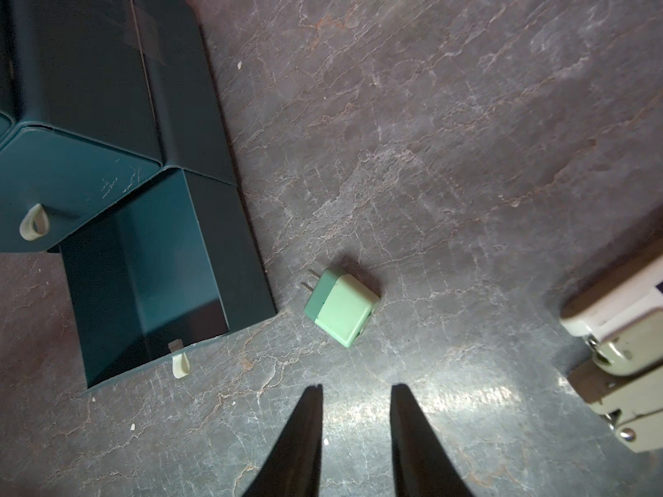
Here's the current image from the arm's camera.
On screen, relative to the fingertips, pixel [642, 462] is lower.
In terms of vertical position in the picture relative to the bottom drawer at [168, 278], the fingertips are further down.
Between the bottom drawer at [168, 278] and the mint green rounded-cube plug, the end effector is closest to the mint green rounded-cube plug.
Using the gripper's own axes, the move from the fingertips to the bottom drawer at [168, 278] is 20.8 cm to the left, 8.3 cm down and 19.8 cm forward.
